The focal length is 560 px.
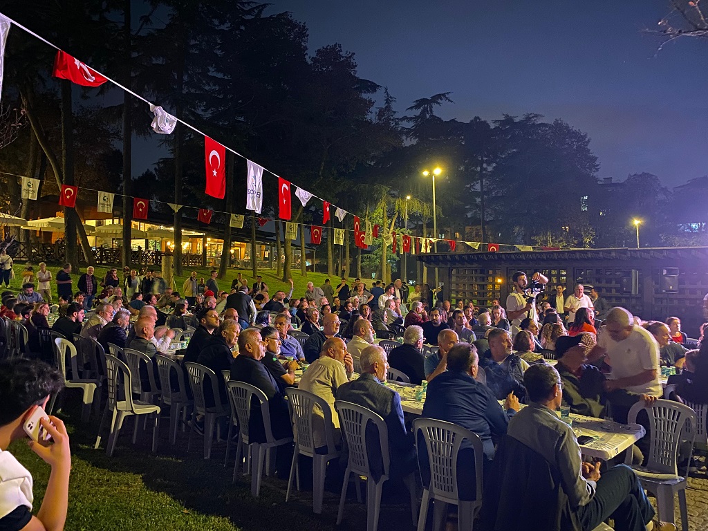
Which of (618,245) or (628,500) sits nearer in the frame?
(628,500)

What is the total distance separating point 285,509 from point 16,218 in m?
21.3

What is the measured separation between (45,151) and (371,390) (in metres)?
26.0

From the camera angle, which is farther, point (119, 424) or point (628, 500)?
point (119, 424)

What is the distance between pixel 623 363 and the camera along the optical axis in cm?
525

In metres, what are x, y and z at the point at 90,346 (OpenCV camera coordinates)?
(-3.54, 1.09, 7.61)

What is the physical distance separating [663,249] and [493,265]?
5556mm

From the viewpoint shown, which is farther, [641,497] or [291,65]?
[291,65]

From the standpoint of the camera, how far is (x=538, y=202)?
39.9 metres

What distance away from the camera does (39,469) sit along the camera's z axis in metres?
5.25

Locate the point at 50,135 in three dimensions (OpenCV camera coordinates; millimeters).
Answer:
(-16506, -7058, 30734)

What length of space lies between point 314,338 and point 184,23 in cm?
2323

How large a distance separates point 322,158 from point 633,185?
80.9 ft

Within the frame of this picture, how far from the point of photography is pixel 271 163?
30203mm

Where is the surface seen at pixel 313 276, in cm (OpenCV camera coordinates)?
(-277, 78, 3862)

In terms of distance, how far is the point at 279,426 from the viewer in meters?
4.95

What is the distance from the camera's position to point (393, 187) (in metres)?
35.7

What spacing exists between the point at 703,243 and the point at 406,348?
38.5 meters

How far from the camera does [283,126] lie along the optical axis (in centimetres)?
3105

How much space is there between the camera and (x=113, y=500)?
4.58 metres

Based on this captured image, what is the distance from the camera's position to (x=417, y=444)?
3.84m

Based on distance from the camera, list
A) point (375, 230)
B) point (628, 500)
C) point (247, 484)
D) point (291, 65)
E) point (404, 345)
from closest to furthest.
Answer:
point (628, 500) → point (247, 484) → point (404, 345) → point (375, 230) → point (291, 65)

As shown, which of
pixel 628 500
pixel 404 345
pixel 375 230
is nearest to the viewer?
pixel 628 500
